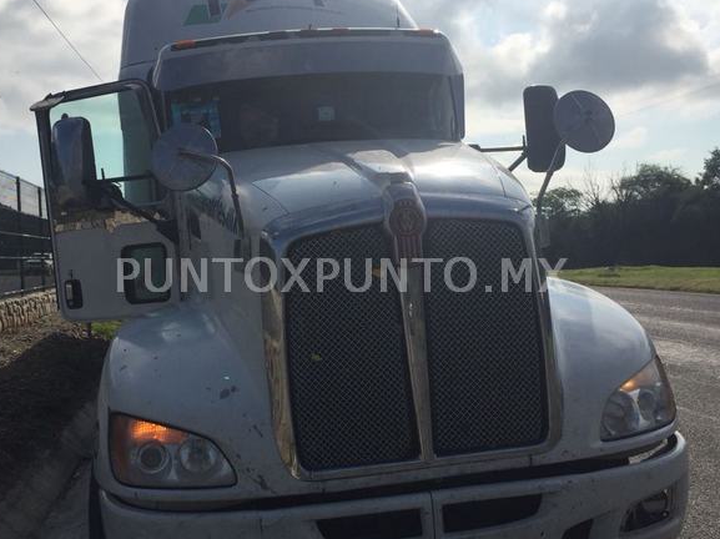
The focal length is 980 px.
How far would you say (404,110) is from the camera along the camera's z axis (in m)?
6.07

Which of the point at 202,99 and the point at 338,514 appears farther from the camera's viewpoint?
the point at 202,99

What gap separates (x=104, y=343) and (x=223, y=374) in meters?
9.85

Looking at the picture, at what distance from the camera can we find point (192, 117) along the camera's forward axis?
19.6ft

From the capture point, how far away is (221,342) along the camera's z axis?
4066 millimetres

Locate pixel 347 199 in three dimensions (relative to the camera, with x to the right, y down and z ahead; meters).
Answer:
(-0.05, -0.28, 3.92)

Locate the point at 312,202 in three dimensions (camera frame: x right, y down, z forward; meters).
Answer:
(-0.19, -0.27, 4.00)

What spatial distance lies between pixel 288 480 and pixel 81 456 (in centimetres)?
504

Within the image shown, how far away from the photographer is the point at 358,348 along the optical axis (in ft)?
12.2

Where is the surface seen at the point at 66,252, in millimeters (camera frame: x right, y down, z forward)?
(-2041, -118, 6794)

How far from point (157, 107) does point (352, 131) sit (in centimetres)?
130

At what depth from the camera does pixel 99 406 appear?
4.14m

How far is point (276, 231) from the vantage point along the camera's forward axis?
3868 millimetres

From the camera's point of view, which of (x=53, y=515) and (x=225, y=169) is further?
(x=53, y=515)

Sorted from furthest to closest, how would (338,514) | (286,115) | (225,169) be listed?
(286,115), (225,169), (338,514)

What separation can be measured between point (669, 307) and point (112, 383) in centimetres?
1800

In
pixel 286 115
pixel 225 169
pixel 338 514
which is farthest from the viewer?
pixel 286 115

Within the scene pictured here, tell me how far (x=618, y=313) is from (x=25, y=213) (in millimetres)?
14456

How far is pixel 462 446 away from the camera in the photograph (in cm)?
371

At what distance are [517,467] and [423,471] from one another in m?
0.37

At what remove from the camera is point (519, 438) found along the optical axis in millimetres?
3762

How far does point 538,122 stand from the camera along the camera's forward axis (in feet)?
20.3

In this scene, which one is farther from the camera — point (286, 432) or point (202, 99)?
point (202, 99)
